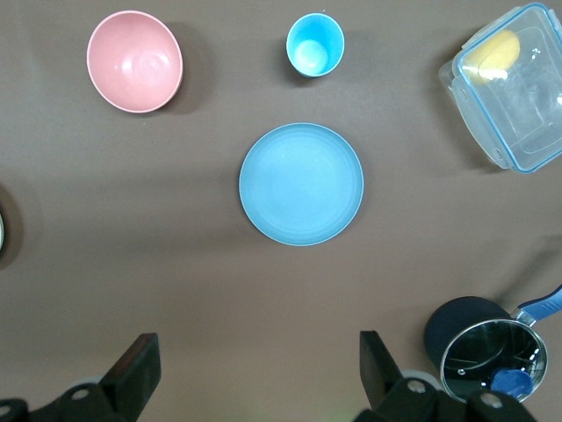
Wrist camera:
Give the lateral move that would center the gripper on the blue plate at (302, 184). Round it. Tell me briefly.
From here, 5 centimeters to the right.
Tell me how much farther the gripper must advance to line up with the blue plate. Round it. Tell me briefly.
Close to 41 centimeters.
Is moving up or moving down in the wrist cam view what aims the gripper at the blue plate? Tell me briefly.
Shift up.
